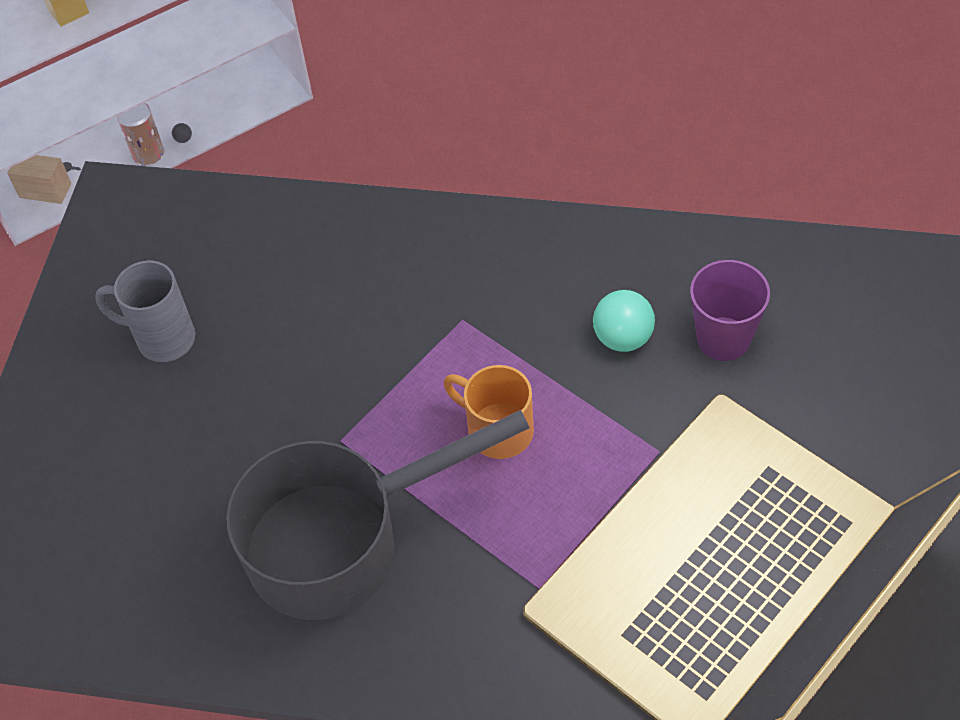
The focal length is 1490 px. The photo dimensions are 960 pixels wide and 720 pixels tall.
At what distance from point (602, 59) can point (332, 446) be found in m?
1.649

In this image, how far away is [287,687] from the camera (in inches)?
61.45

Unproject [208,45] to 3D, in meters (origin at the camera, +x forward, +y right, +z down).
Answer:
(2.854, -0.520, -0.602)

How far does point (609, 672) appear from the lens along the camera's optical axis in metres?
1.537

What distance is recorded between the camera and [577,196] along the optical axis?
9.346 feet

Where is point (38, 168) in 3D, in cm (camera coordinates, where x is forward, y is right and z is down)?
(286.2, -84.8, -36.8)

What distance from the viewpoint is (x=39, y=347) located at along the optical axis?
182.1cm

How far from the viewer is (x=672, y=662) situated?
60.53 inches

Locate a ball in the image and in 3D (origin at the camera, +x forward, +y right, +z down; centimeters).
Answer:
(623, 320), at (171.3, 16.5, -4.5)

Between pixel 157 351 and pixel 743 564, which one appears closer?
pixel 743 564

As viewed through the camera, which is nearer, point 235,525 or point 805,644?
point 805,644

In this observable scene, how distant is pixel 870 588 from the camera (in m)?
1.403

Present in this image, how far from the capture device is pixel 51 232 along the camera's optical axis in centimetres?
287.6

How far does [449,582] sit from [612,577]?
0.176 metres

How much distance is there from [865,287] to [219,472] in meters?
0.799

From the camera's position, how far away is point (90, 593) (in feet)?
5.361

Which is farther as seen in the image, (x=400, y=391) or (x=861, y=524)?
(x=400, y=391)

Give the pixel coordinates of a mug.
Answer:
[158,322]

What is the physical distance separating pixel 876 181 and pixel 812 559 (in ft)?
4.623
